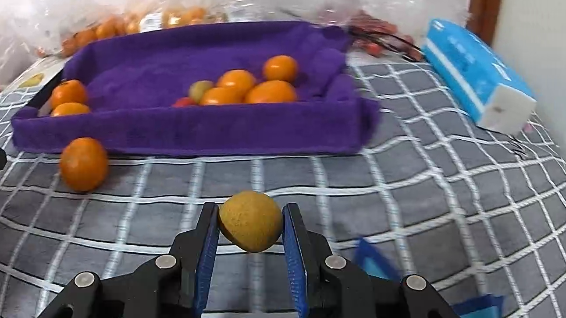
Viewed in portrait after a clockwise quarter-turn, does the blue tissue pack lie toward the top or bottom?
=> bottom
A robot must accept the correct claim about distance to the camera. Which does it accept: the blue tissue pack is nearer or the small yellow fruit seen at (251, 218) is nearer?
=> the small yellow fruit is nearer
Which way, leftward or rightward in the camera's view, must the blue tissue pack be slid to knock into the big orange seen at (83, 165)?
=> leftward
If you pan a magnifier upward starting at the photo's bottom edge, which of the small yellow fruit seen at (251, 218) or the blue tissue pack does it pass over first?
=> the small yellow fruit
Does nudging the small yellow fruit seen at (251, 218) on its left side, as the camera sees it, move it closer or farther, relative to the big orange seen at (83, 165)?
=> farther
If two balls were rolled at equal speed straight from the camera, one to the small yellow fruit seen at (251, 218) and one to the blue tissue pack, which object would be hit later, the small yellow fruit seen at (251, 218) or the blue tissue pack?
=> the blue tissue pack
